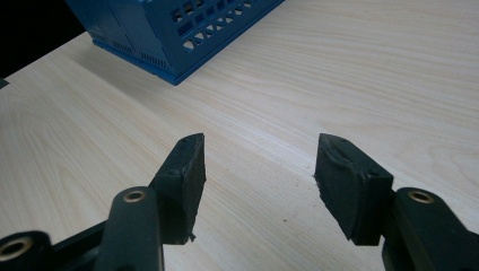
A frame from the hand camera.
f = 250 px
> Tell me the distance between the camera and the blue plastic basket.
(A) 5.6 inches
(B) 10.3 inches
B
